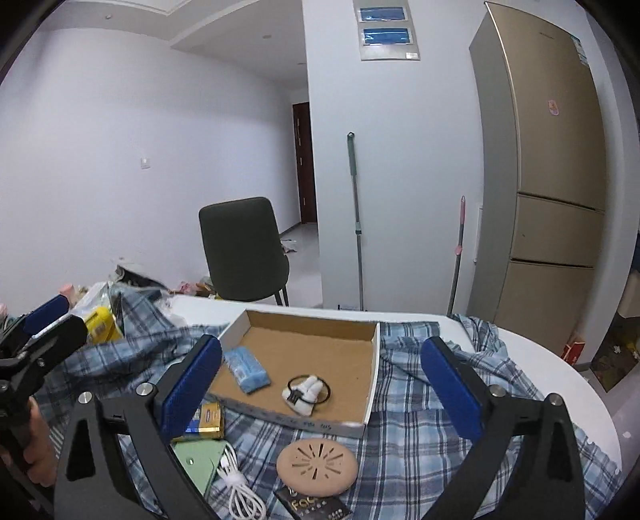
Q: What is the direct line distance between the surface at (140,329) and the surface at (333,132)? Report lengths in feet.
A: 4.3ft
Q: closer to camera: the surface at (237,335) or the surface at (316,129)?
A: Closer: the surface at (237,335)
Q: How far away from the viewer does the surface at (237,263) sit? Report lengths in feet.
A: Approximately 3.8ft.
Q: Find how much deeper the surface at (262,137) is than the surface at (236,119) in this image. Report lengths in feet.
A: 1.8ft farther.
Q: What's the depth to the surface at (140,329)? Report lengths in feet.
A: I'd say 1.1ft.
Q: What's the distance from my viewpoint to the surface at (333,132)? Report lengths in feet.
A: It's about 4.0ft away.
